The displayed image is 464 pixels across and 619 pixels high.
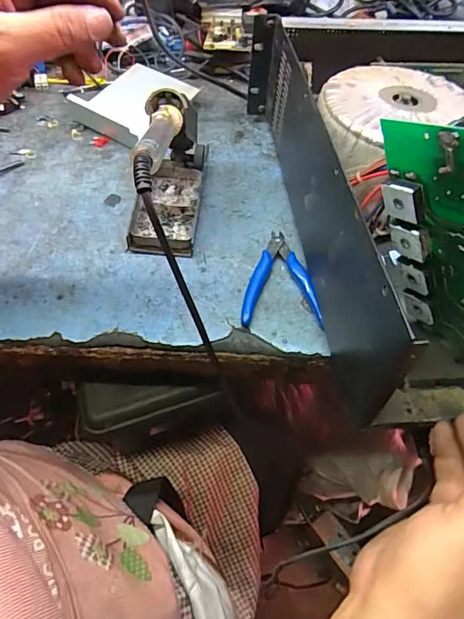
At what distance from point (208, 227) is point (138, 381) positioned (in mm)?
185

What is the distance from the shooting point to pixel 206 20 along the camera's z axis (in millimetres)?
742

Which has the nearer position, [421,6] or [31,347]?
[31,347]

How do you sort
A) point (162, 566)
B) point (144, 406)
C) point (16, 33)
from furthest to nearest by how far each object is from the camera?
point (144, 406)
point (162, 566)
point (16, 33)

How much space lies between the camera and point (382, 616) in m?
0.248

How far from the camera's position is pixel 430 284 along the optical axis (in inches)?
14.24

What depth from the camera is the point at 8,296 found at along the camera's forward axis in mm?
430

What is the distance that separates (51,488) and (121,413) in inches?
5.43

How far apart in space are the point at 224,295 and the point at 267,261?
59mm

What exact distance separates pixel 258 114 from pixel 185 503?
0.537 m

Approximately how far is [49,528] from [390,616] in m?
0.216

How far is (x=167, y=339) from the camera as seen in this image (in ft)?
1.330

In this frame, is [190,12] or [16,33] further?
[190,12]

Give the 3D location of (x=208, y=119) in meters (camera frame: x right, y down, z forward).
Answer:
(-0.036, -0.285, 0.646)

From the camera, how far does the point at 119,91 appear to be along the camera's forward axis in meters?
0.683

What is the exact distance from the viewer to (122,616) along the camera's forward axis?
302mm

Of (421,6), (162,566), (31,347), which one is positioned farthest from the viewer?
(421,6)

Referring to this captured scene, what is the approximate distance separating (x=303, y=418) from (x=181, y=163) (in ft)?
1.913

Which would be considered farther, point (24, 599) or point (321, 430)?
point (321, 430)

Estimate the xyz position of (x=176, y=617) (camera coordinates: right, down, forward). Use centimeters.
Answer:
(-3.8, 21.0, 33.3)

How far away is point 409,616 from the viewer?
23.9 centimetres

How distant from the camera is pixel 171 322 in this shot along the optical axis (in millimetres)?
418

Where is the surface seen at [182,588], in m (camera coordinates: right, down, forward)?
(-0.043, 0.238, 0.415)
